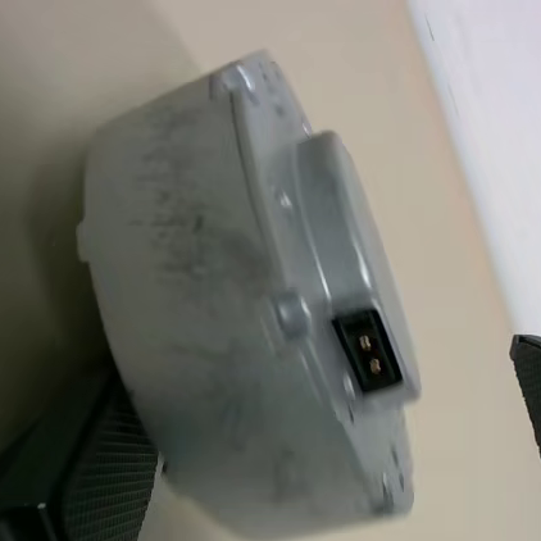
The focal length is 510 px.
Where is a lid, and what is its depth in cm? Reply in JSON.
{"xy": [237, 309], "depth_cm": 6.3}
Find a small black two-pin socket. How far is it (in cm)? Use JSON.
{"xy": [369, 358], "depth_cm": 7.7}
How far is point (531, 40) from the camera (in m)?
0.388
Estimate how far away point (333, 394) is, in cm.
7.3
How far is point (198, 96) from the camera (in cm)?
7.8
